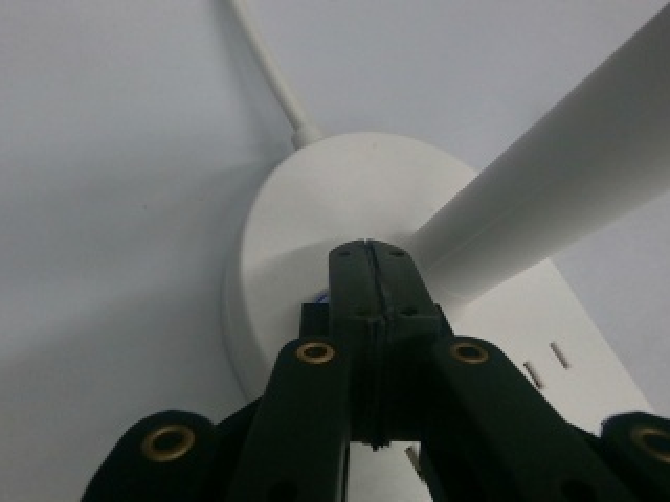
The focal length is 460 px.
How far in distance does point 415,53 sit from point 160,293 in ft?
0.54

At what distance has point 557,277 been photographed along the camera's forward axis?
0.14 metres

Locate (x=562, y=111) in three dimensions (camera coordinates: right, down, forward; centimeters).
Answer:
(3.6, -2.2, 7.2)

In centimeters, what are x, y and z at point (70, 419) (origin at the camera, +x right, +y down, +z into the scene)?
(-6.4, 4.0, 10.7)

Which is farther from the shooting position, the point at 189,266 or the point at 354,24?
the point at 354,24

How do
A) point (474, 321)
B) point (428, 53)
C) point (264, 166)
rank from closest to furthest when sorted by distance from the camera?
point (474, 321) < point (264, 166) < point (428, 53)

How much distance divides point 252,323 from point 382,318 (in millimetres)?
38

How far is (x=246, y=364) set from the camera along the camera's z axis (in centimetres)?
11.3

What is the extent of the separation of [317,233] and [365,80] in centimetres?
10.6

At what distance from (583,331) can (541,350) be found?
19 mm

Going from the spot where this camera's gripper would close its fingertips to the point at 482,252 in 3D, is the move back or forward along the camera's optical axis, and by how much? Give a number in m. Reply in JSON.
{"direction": "back", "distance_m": 0.025}

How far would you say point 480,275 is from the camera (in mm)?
89

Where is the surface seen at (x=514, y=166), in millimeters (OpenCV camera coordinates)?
(32, -15, 81)

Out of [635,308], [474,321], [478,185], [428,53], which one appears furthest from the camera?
[428,53]

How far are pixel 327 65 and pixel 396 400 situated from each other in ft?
0.51

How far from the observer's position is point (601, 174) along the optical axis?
0.228 feet

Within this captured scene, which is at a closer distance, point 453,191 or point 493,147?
point 453,191

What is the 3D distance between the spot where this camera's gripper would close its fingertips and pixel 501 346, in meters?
0.04

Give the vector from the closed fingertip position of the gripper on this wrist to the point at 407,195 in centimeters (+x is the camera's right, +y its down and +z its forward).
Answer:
(1.5, -2.4, 2.1)

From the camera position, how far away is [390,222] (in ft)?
0.42

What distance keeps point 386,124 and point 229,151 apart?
0.07 m

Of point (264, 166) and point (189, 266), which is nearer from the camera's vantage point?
point (189, 266)

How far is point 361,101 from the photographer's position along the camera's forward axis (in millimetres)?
190

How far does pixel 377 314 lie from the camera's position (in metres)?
0.08

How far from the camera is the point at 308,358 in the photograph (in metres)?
0.07

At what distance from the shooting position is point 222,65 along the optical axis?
0.17 metres

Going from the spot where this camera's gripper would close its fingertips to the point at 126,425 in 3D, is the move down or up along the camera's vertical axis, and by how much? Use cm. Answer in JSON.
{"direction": "down", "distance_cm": 3.6}
